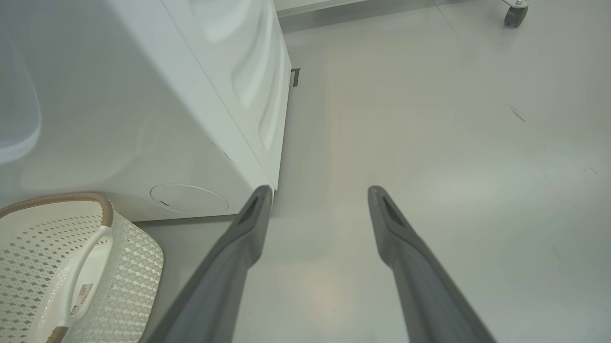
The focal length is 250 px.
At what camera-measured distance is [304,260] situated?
0.387 meters

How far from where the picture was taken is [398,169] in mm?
455

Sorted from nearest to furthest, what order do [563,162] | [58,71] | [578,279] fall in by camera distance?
1. [58,71]
2. [578,279]
3. [563,162]

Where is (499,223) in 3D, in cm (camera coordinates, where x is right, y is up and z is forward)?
(29.8, -7.9, 35.8)

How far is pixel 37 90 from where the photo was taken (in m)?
0.219

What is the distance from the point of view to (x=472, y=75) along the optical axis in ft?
1.827

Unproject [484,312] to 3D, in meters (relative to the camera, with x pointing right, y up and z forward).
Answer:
(0.234, -0.184, 0.295)

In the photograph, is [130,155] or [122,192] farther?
[122,192]

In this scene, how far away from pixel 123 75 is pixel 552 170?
0.601 m

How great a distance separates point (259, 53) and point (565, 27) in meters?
0.767

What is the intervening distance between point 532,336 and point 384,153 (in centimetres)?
34.5

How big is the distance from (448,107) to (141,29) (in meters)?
0.540

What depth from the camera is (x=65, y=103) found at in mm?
231

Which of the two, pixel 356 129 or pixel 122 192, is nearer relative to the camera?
pixel 122 192

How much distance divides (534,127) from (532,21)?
399 mm

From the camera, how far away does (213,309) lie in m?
0.061

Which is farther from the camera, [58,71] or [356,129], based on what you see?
[356,129]

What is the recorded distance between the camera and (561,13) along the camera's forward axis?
628 millimetres

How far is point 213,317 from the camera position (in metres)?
0.060

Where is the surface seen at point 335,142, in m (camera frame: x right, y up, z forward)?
(0.064, 0.061, 0.527)

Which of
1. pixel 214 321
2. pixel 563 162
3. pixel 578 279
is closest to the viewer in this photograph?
pixel 214 321

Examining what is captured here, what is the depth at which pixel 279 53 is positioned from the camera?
0.626 metres

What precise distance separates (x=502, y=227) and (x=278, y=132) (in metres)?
0.432
